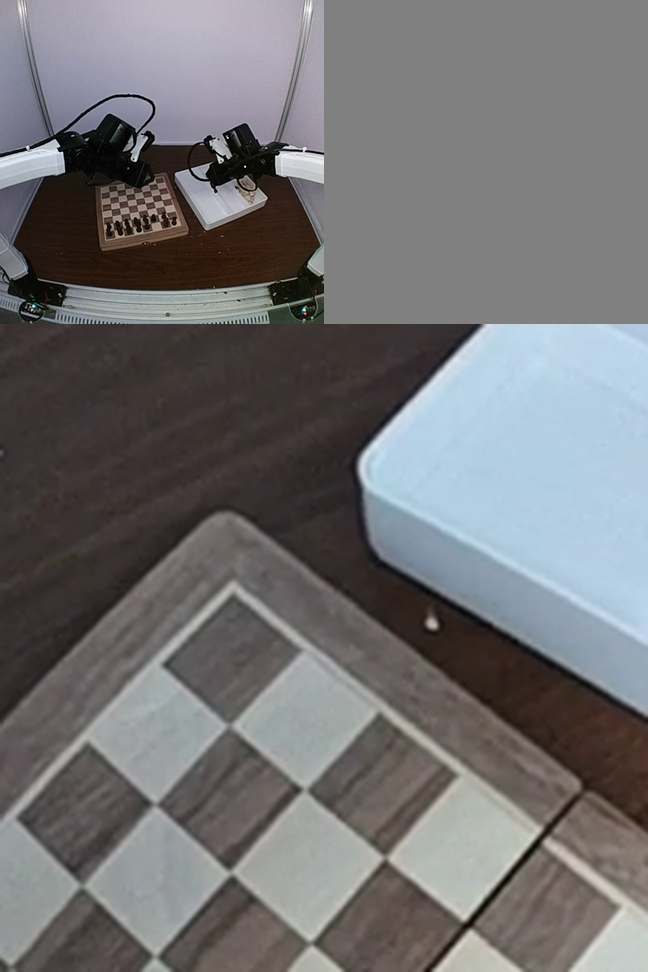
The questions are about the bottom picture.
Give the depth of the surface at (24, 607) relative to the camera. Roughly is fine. ~37 cm
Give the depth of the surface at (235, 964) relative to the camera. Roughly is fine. ~28 cm
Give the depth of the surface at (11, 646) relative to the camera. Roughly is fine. ~36 cm
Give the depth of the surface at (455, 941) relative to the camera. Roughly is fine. ~28 cm
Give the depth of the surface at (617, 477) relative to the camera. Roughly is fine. ~36 cm
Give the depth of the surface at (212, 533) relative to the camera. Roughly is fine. ~34 cm
